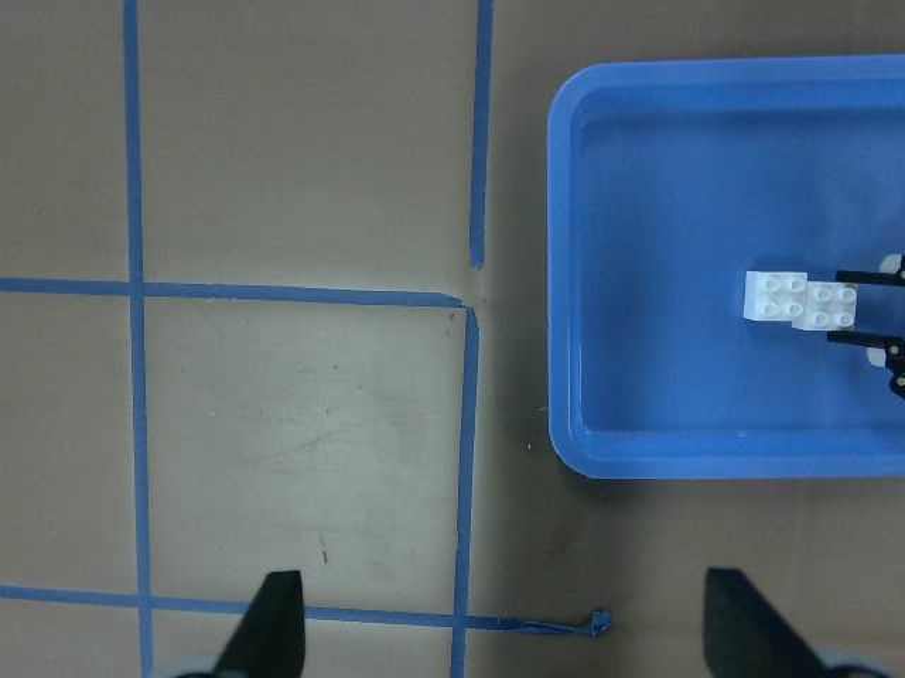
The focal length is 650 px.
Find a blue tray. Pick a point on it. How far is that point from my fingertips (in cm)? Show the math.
Where the fingertips would meet: at (506, 575), depth ≈ 16.0 cm
Blue tray: at (699, 173), depth ≈ 43.9 cm
Forward = object depth - fingertip depth = 43.9 - 16.0 = 27.9 cm
Right of the fingertips ≈ 15.0 cm
Down from the fingertips ≈ -16.9 cm
Total distance = √(forward² + right² + down²) = √(27.9² + 15.0² + (-16.9)²) = 35.9 cm
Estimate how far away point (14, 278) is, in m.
0.474
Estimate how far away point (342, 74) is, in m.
0.444
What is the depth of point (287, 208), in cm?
45.7
